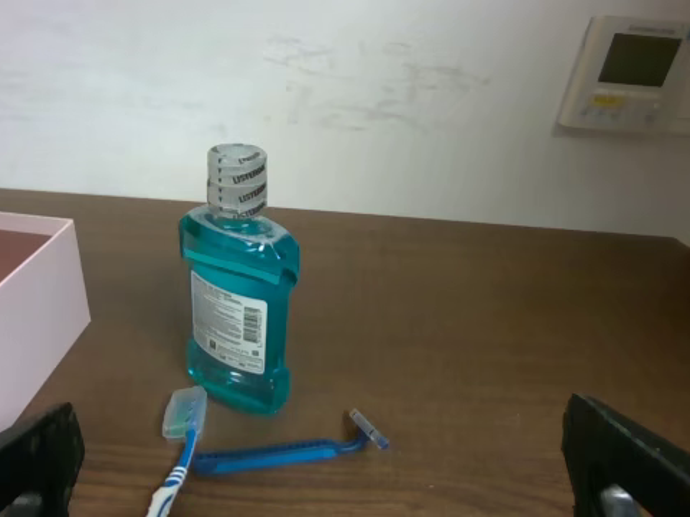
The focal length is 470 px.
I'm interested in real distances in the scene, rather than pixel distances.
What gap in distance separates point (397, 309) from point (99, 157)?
0.42 metres

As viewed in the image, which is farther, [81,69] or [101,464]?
[81,69]

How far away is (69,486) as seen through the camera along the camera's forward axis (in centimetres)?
8.2

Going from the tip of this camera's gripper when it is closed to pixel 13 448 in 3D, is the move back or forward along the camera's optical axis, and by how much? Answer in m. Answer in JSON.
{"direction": "back", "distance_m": 0.026}

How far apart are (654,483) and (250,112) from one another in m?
0.56

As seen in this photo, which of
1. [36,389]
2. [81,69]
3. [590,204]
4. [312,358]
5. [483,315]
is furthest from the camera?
[590,204]

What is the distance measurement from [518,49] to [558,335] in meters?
0.33

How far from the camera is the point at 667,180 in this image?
66.5 cm

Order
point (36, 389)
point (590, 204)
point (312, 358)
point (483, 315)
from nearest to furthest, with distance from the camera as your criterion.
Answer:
1. point (36, 389)
2. point (312, 358)
3. point (483, 315)
4. point (590, 204)

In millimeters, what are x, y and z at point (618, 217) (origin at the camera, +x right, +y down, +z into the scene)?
(383, -58, 687)

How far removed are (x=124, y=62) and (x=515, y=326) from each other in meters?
0.51

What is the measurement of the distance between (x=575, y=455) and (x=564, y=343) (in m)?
0.39

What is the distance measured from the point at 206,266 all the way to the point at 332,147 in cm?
36.7

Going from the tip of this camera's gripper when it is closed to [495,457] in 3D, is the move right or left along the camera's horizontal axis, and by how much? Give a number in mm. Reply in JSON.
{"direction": "right", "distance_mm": 106}

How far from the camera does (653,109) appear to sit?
604 millimetres

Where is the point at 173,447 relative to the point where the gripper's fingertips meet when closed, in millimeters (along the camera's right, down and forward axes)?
(-98, 83, 186)

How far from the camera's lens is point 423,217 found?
2.154 ft

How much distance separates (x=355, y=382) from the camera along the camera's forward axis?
355mm

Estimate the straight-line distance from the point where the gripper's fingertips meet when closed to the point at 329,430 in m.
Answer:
0.23

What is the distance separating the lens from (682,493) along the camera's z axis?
6.5 cm

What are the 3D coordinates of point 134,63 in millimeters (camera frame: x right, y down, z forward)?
(-244, -226, 518)

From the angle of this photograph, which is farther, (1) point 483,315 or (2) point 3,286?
(1) point 483,315

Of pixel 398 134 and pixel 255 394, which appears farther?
pixel 398 134

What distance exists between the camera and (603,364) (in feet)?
1.39

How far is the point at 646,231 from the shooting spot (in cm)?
70.4

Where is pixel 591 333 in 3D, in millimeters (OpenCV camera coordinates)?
(233, 72, 462)

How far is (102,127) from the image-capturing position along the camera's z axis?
54.8 cm
